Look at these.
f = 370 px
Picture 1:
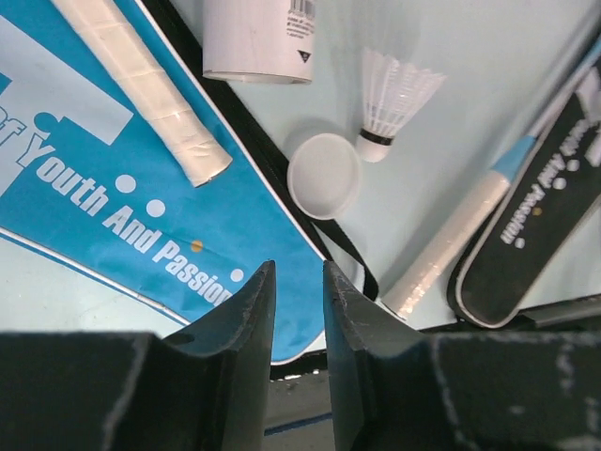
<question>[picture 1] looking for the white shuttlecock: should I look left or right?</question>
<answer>right</answer>
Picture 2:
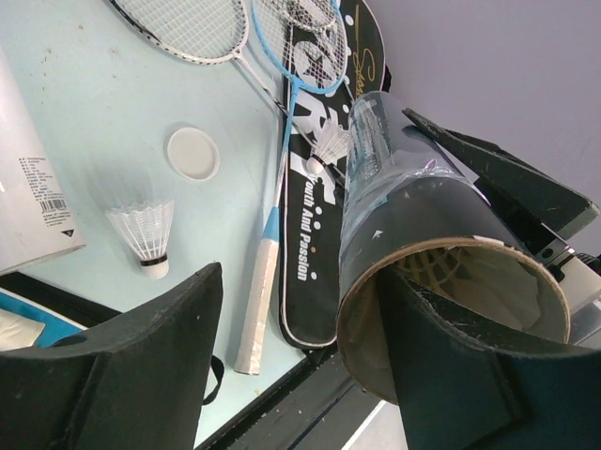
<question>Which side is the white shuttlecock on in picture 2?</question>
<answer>left</answer>
